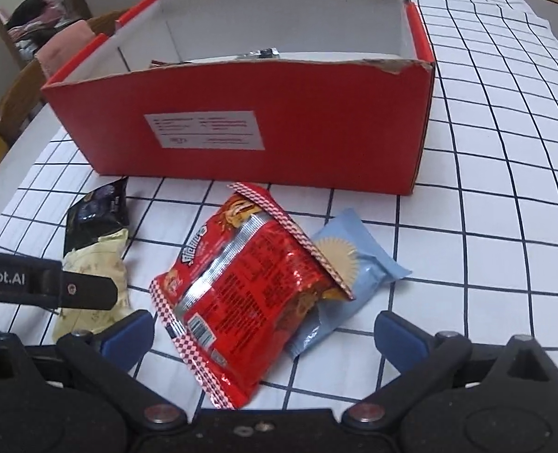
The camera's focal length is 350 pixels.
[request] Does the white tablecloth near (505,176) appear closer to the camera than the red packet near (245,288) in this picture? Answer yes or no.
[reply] No.
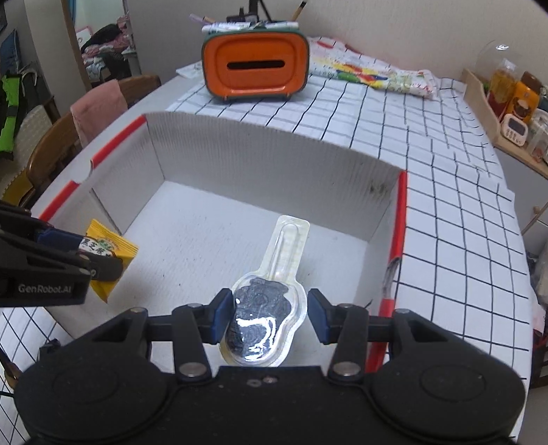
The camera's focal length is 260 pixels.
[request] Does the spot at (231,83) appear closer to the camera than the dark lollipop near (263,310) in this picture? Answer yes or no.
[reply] No.
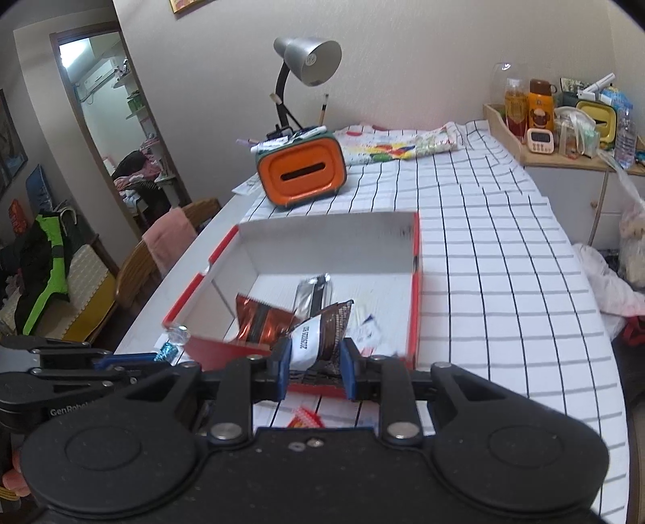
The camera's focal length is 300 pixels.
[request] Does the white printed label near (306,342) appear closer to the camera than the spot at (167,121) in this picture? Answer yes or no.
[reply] Yes.
